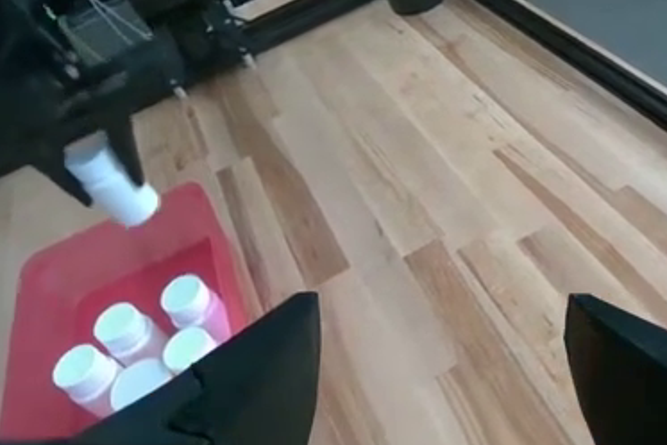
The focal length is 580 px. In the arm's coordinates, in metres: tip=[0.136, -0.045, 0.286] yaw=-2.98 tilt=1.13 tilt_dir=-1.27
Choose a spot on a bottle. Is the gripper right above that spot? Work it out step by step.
Bottle: pixel (86, 372)
Going straight down, the gripper lands: below the picture
Error right in the picture ≈ -0.319 m
Error up in the picture ≈ 0.145 m
Picture right, in the arm's axes = (cos(yaw), sin(yaw)) = (cos(-2.98), sin(-2.98)) = (-0.987, -0.161)
Picture up, in the arm's axes = (-sin(yaw), cos(yaw)) = (0.161, -0.987)
Move = error right × picture right + error up × picture up = -0.319 × (-0.987, -0.161) + 0.145 × (0.161, -0.987) = (0.338, -0.092) m
New position = tip + move = (0.136, -0.045) + (0.338, -0.092) = (0.474, -0.137) m
Distance to move = √(0.338² + (-0.092)²) = 0.350 m
Lined up (within 0.02 m)? 0.350 ≥ 0.02, so no
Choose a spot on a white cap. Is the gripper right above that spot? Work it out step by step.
White cap: pixel (185, 345)
Going straight down, the gripper lands: below the picture
Error right in the picture ≈ -0.239 m
Error up in the picture ≈ 0.156 m
Picture right, in the arm's axes = (cos(yaw), sin(yaw)) = (cos(-2.98), sin(-2.98)) = (-0.987, -0.161)
Picture up, in the arm's axes = (-sin(yaw), cos(yaw)) = (0.161, -0.987)
Move = error right × picture right + error up × picture up = -0.239 × (-0.987, -0.161) + 0.156 × (0.161, -0.987) = (0.261, -0.115) m
New position = tip + move = (0.136, -0.045) + (0.261, -0.115) = (0.397, -0.160) m
Distance to move = √(0.261² + (-0.115)²) = 0.285 m
Lined up (within 0.02 m)? 0.285 ≥ 0.02, so no
